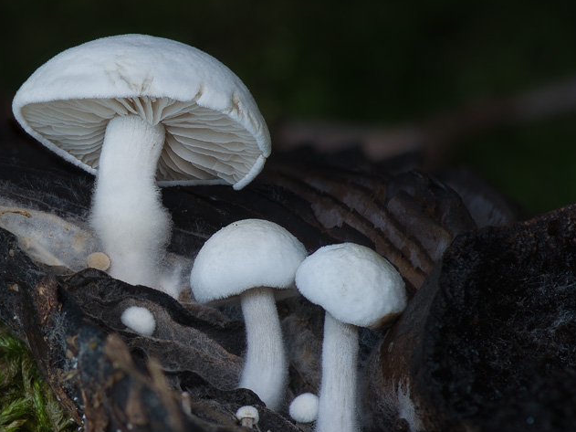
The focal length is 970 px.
(1) I need the length of the mushroom stem at x=131, y=200. Use mm.
Solution: 10
(2) Grasp planning: width of the mushroom stem at x=131, y=200? Use mm.
Solution: 4
